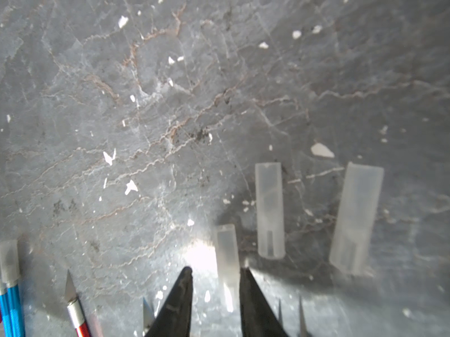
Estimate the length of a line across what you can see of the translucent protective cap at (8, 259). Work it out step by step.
Actual size ≈ 4.3 cm
Endpoints: (7, 240), (10, 284)
Apparent size = √((10 − 7)² + (284 − 240)²) = 44 px
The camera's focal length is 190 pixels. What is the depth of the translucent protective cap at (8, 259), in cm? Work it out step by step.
Depth = focal length × actual size ÷ apparent size = 190 × 4.3 ÷ 44 = 18.6 cm
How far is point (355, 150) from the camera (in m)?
0.08
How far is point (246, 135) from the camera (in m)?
0.09
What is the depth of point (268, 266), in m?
0.10
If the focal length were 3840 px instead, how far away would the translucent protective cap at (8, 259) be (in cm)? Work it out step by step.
Depth = focal length × actual size ÷ apparent size = 3840 × 4.3 ÷ 44 = 375.3 cm
